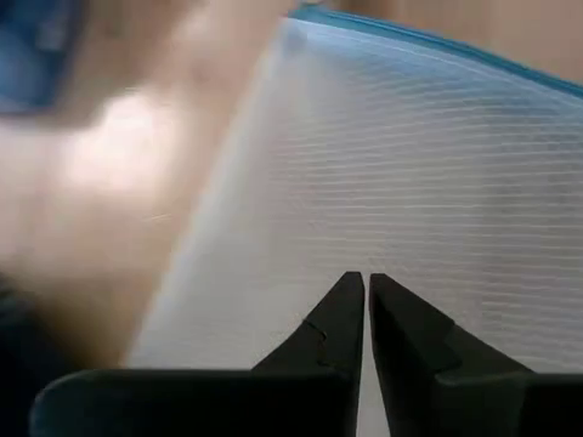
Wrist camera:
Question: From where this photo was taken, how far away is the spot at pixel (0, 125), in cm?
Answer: The depth is 34.3 cm.

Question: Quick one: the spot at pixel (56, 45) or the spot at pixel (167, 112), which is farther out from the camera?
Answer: The spot at pixel (56, 45) is more distant.

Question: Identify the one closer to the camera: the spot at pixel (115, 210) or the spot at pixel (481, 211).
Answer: The nearer one is the spot at pixel (481, 211).

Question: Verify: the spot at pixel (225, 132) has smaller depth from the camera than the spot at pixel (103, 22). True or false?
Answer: true

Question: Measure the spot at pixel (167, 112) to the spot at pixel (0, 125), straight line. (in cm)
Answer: Straight line: 18.9 cm.

